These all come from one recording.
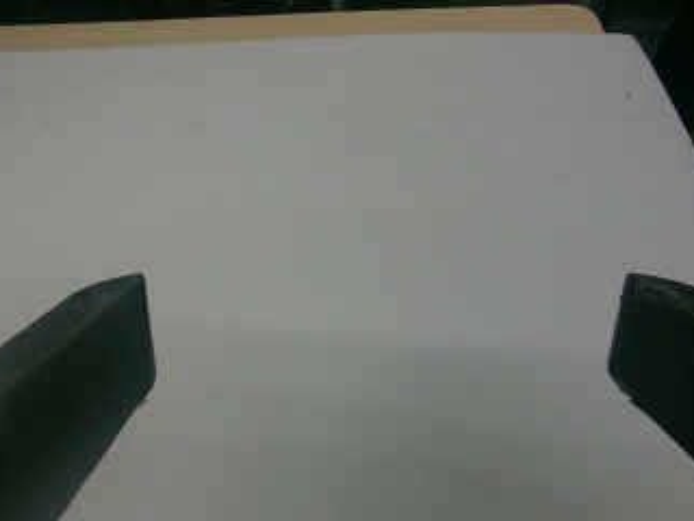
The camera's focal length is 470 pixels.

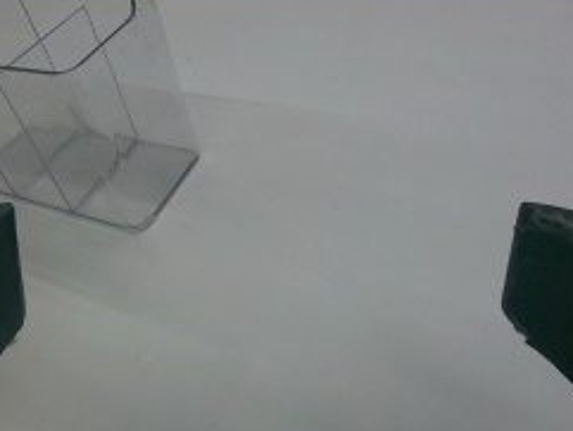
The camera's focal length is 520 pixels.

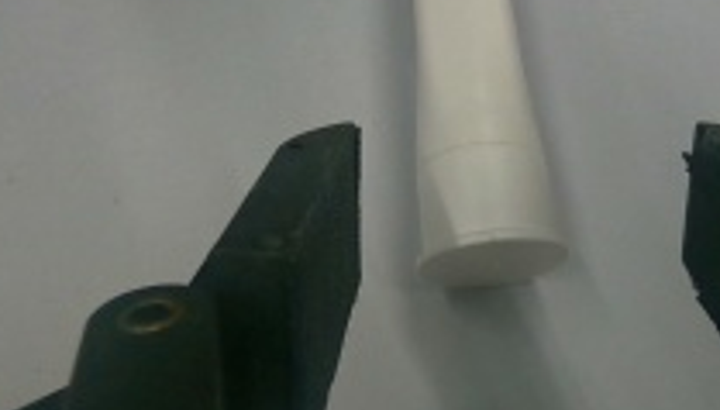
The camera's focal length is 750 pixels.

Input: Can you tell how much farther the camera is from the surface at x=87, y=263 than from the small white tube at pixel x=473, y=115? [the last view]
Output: 2.2 cm.
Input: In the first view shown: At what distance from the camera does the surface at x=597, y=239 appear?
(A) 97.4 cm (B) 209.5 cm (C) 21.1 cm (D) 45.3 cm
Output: C
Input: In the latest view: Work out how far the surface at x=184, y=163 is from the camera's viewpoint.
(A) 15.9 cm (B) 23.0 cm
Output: A
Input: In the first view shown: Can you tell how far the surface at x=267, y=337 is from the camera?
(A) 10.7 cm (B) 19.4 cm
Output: B
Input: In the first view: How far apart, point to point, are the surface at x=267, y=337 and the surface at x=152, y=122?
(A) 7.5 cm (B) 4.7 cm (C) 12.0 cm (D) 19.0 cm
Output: D
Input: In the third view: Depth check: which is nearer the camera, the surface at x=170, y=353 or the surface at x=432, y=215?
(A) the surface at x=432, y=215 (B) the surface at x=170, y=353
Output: B
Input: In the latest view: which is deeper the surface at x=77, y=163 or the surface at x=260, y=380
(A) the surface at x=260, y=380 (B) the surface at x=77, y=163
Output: B
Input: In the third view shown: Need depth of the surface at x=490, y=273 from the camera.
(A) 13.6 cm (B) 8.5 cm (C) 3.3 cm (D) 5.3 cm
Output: A
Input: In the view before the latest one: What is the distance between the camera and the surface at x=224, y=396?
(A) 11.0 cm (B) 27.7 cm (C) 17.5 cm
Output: C
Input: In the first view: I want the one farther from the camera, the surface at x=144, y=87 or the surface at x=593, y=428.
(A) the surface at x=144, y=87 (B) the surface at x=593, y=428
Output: A
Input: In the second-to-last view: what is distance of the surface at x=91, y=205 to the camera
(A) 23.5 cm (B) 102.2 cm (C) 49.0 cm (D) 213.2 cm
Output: A
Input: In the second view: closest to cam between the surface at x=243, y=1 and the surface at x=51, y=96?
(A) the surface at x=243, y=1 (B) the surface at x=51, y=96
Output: B
